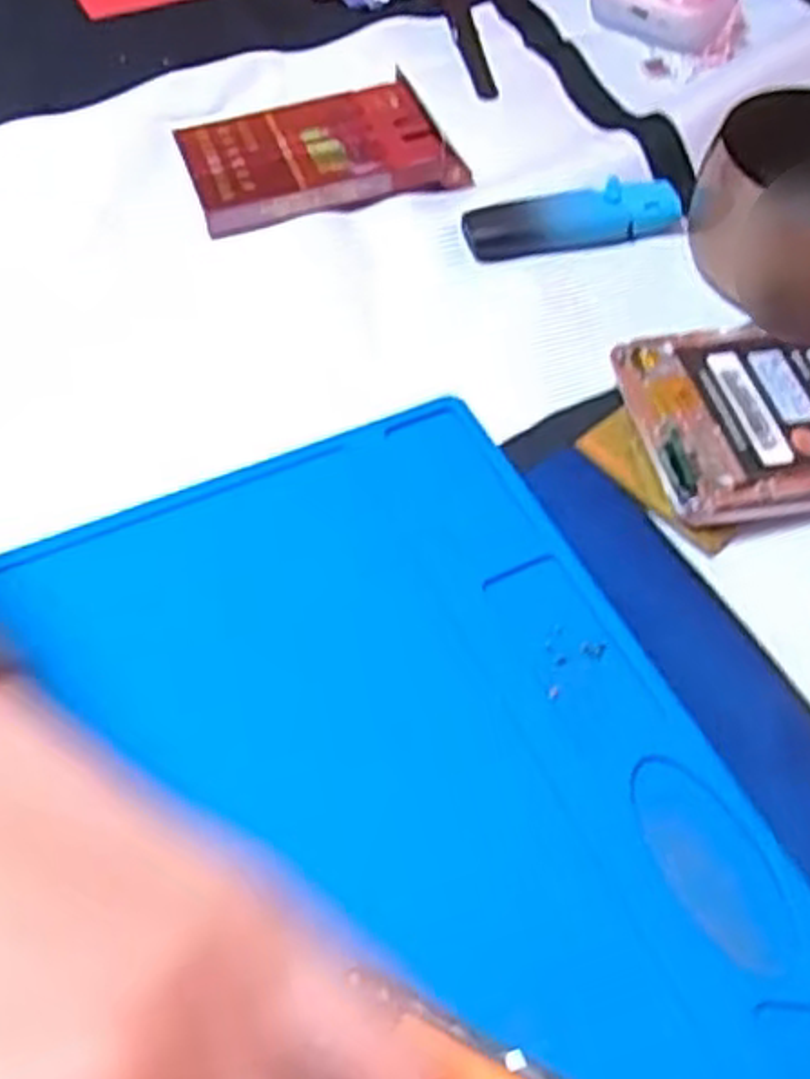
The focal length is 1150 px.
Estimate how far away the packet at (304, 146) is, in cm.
45.3
